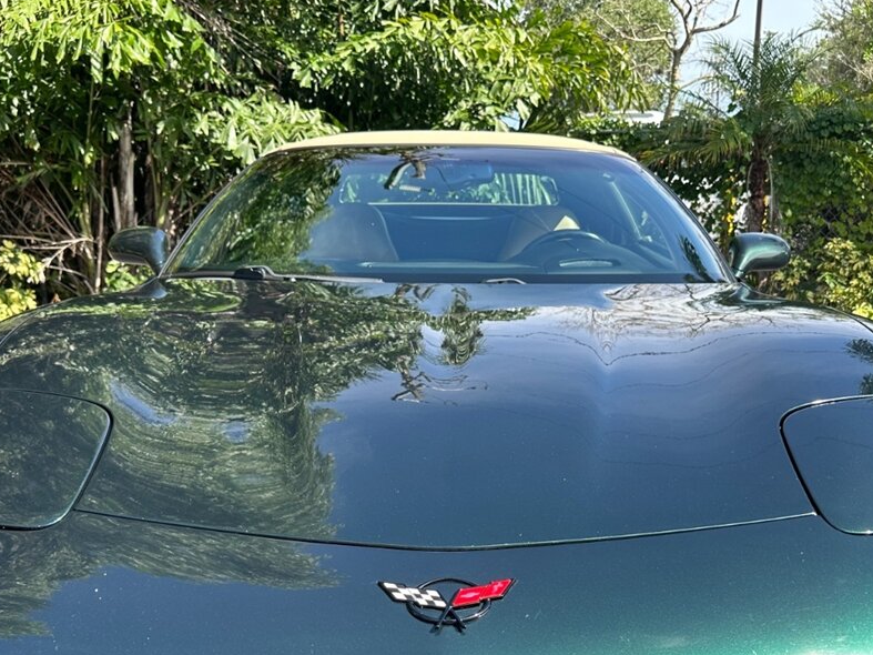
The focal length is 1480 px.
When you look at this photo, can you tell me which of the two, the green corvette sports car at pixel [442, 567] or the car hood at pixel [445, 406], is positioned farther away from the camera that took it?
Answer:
car hood
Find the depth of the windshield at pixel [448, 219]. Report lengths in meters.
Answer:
3.58
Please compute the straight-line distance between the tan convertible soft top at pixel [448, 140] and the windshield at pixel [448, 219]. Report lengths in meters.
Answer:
0.61
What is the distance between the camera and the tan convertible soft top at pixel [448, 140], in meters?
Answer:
4.10
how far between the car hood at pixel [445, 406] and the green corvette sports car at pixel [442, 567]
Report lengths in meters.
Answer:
0.41
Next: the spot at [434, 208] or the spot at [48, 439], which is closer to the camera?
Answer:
spot at [48, 439]
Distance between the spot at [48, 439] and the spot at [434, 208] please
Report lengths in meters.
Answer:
1.50
